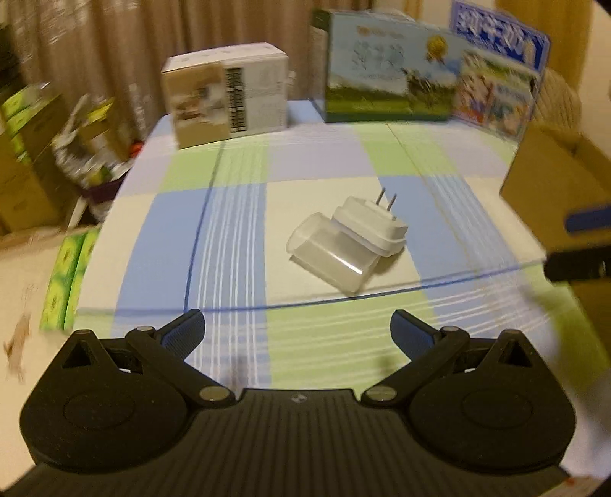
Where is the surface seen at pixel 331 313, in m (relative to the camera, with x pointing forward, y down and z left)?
(0.230, 0.057, -0.027)

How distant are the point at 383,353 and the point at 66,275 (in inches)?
23.76

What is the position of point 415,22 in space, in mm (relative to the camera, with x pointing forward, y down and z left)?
(352, -381, -201)

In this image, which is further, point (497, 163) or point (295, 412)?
point (497, 163)

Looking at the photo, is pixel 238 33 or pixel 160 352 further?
pixel 238 33

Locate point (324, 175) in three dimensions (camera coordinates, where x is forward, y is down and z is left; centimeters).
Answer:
(35.8, -8.7, -3.2)

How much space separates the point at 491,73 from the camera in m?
0.413

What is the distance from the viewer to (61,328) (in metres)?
0.371

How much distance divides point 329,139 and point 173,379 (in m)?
0.418

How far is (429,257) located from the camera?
26.9 cm

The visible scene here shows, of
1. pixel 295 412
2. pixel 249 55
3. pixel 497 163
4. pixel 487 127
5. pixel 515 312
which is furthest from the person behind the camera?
pixel 487 127

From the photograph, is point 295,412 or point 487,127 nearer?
point 295,412

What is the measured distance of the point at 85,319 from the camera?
0.211 meters

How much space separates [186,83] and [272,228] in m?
0.249

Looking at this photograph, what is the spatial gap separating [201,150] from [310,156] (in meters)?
0.164

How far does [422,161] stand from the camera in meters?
0.391

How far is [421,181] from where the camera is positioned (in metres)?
0.356

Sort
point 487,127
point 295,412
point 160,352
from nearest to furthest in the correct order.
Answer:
point 295,412 < point 160,352 < point 487,127

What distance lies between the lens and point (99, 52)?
33.87 inches

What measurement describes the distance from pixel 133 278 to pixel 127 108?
1.311 metres

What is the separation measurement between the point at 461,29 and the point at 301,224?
1.729ft

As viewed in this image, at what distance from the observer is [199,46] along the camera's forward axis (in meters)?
0.976

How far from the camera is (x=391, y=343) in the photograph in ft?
0.690
